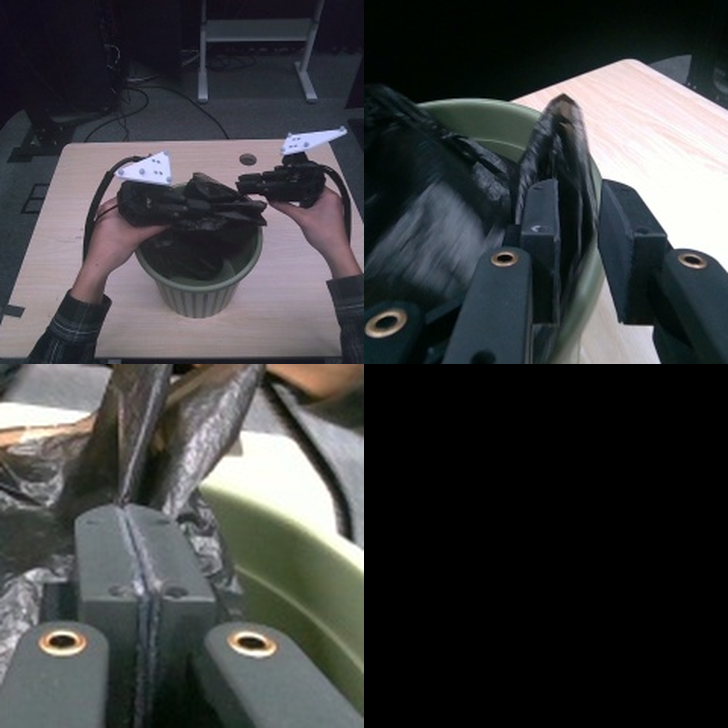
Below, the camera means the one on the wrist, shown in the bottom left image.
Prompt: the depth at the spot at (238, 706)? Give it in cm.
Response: 6.4 centimetres

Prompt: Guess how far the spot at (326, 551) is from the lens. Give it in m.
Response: 0.201 metres

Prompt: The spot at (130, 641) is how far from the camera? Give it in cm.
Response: 8.1 centimetres

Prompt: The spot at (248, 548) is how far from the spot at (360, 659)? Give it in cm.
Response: 5.2 centimetres

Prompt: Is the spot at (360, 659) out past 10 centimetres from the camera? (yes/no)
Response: yes

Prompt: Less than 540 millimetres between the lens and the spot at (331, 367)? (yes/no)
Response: yes

